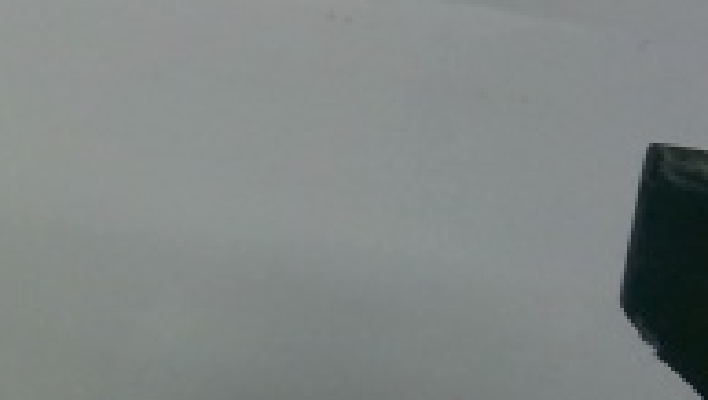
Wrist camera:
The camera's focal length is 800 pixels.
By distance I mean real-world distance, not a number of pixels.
Input: how far apart pixel (137, 244) and pixel (632, 383)
Answer in a sentence.
Output: The real-world distance between pixel (137, 244) and pixel (632, 383) is approximately 0.118 meters.
Input: Could you work out the distance between pixel (71, 269) and pixel (214, 111)? Answer in a sentence.
Output: The direct distance between pixel (71, 269) and pixel (214, 111) works out to 0.062 meters.
Input: How far off is pixel (71, 269) from whoever took this picture? Answer in a sentence.
Output: From where the picture was taken, pixel (71, 269) is about 0.189 meters away.
Input: How far is pixel (262, 203) from pixel (181, 266)? Answer in a sentence.
Output: The actual distance between pixel (262, 203) and pixel (181, 266) is close to 0.028 meters.
Input: Depth of pixel (137, 244) from the viewer? Answer in a sentence.
Output: The camera's distance to pixel (137, 244) comes out to 0.196 meters.
